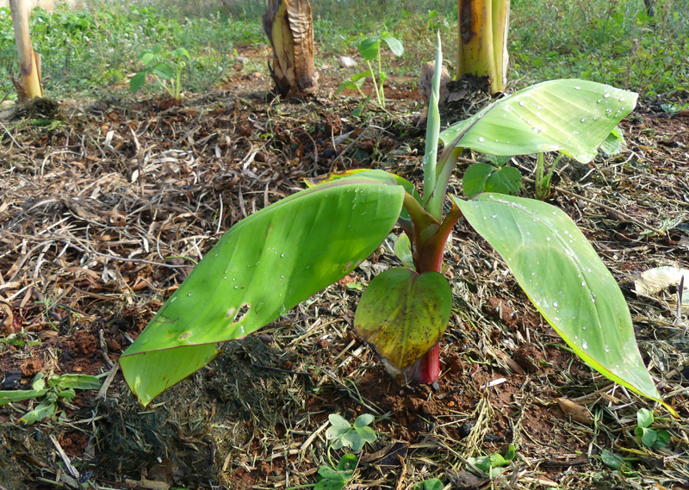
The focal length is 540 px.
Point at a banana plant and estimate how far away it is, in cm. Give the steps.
Position in the image: (412, 289)
Edges: (124, 354), (632, 108)
Span in pixels = sqrt((632 - 124)^2 + (354 - 108)^2) = 564 px
Actual span: about 60.2 cm
Depth = focal length * actual span / span in pixels = 540 * 60.2 / 564 = 57.6 cm
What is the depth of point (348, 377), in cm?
75.6
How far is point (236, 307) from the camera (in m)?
0.54
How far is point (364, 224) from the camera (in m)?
0.56
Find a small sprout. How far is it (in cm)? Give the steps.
Position in the image: (350, 431)
Edges: (325, 431), (374, 431)
Span in pixels = 374 - 325 = 49 px
Actual span: about 5.9 cm
Depth = focal length * actual span / span in pixels = 540 * 5.9 / 49 = 65.0 cm
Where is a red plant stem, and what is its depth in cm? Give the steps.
Position in the image: (435, 265)
Edges: (425, 382), (452, 205)
Span in pixels = sqrt((452 - 425)^2 + (382 - 205)^2) = 179 px
Actual span: about 21.8 cm
Depth = focal length * actual span / span in pixels = 540 * 21.8 / 179 = 65.8 cm
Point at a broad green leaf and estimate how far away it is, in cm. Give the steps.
Position in the image: (262, 274)
Edges: (125, 377), (394, 181)
Span in pixels = sqrt((394 - 125)^2 + (377 - 181)^2) = 333 px
Actual span: about 34.8 cm
Depth = focal length * actual span / span in pixels = 540 * 34.8 / 333 = 56.4 cm
